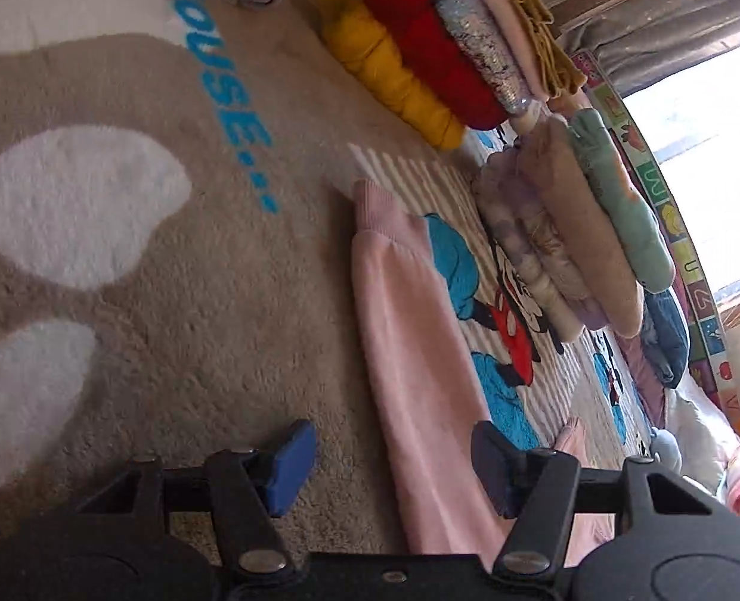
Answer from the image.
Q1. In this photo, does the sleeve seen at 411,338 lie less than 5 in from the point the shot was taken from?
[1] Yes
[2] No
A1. 2

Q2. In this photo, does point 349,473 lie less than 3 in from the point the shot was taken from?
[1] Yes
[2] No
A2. 2

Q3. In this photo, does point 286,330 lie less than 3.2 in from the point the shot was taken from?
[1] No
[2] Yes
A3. 1

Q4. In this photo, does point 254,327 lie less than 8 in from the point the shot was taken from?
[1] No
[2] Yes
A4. 2

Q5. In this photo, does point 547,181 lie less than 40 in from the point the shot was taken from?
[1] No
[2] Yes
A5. 2

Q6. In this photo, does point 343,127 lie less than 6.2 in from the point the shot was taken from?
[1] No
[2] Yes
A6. 1

